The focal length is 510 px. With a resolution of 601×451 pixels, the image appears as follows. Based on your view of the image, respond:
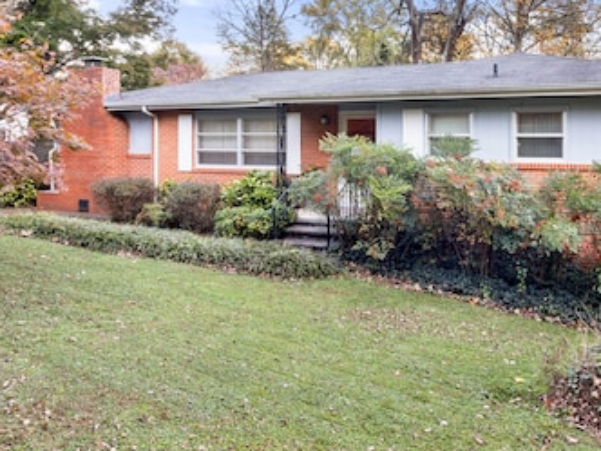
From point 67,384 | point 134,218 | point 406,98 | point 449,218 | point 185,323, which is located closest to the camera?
point 67,384

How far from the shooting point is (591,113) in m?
8.41

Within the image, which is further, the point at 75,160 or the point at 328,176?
the point at 75,160

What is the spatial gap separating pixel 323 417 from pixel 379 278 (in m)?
4.36

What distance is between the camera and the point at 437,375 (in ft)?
14.8

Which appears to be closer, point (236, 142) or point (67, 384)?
point (67, 384)

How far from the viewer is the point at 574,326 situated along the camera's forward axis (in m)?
5.83

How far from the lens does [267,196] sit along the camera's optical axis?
10970 mm

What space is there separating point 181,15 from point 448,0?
12.5m

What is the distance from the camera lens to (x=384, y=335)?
18.3 ft

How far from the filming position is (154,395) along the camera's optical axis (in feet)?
14.0

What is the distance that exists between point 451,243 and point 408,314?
177 centimetres

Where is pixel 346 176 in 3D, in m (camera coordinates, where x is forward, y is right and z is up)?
(7.80, 0.75, 0.77)

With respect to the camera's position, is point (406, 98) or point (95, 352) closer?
point (95, 352)

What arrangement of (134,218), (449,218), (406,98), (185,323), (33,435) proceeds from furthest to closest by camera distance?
(134,218) > (406,98) > (449,218) > (185,323) > (33,435)

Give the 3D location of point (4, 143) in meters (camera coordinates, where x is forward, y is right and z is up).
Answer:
(6.13, -3.10, 0.93)

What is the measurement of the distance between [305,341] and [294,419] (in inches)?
63.5

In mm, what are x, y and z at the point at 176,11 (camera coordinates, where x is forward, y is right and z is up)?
(24065, -5568, 9952)

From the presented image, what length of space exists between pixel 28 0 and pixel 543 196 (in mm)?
20759

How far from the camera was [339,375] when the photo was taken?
4582mm

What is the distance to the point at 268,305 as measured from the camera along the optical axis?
672cm

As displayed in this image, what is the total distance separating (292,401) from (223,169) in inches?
370

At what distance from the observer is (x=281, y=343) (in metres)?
5.39
